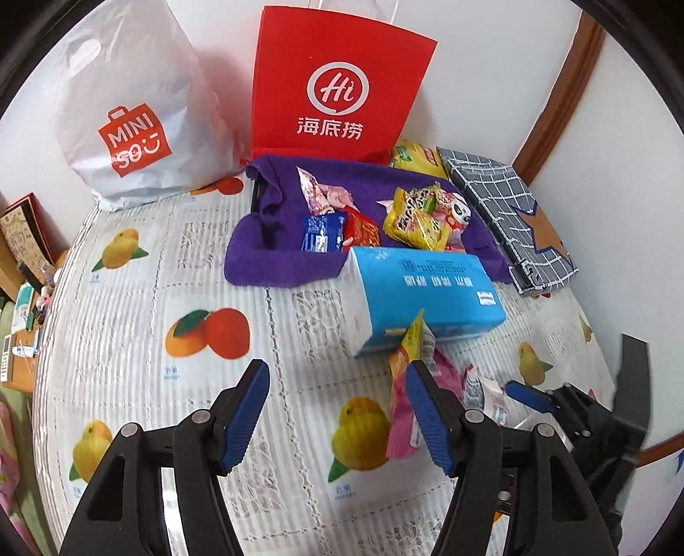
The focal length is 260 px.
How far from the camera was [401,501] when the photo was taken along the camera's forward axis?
0.164m

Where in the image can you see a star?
(547, 232)

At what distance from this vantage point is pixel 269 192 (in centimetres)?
32.0

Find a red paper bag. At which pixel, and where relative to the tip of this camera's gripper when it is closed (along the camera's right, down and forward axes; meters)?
(337, 86), offset (0.001, -0.319, 0.140)

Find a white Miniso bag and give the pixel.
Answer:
[128,111]

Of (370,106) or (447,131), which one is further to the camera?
(447,131)

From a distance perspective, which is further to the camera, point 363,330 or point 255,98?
point 255,98

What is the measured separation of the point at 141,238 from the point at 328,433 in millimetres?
311

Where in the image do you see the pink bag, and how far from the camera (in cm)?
[402, 410], 16.3 cm

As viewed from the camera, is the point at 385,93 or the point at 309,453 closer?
the point at 309,453

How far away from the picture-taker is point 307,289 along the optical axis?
10.51 inches

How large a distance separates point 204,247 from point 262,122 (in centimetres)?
19.6

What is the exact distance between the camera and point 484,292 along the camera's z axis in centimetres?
23.7

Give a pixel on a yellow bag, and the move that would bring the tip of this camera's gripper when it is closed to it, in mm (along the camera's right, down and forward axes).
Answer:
(414, 158), offset (145, -293, 295)

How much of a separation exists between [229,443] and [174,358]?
0.569ft

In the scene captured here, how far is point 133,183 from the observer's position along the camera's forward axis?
254 millimetres

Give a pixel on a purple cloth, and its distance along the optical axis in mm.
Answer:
(265, 252), 236 mm

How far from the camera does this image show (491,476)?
0.155 ft

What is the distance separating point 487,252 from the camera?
336mm

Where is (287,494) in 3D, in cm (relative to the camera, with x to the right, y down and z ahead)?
(-3.8, 14.9, 15.5)

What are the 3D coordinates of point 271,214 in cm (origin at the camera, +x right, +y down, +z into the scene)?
(-8.1, -10.2, 30.6)

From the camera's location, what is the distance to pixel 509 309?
1.036 ft

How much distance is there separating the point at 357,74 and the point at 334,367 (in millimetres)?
363
